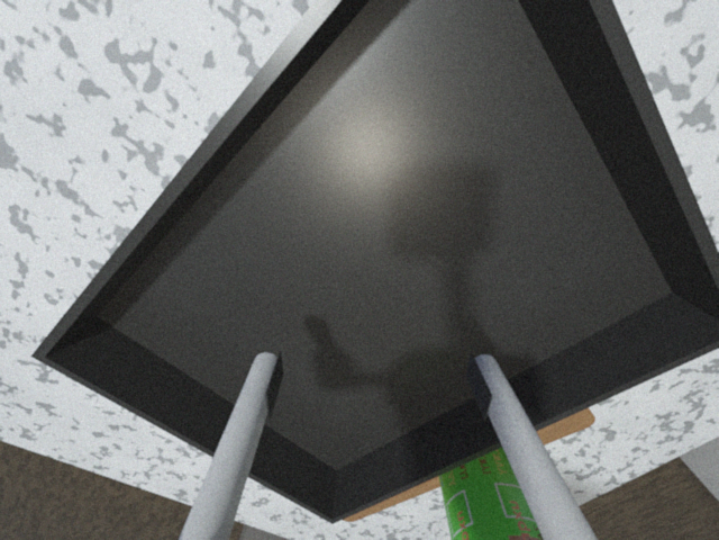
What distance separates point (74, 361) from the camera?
0.635 ft

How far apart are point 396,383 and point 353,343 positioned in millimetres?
51

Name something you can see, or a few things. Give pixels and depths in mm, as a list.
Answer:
- can [487, 501]: 238 mm
- tray [407, 246]: 190 mm

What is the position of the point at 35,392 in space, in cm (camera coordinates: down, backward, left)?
(10.2, -26.2, 27.2)

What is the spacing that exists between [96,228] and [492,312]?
0.259 meters

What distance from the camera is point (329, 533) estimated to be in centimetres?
36.6

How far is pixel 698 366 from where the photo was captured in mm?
236

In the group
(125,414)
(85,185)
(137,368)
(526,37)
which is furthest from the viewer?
(125,414)

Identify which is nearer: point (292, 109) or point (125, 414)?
point (292, 109)

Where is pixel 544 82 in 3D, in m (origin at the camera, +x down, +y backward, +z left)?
(-0.089, -0.150, -0.088)

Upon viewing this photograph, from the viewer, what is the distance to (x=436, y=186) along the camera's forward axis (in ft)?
0.568

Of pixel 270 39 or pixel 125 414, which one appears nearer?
pixel 270 39

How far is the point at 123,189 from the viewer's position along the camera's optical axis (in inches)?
7.13

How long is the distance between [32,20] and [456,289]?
25.7 cm

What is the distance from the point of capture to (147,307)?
0.705 feet

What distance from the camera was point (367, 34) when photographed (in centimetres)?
14.2

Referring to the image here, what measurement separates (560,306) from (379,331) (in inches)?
4.80

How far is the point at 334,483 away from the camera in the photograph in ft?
0.947
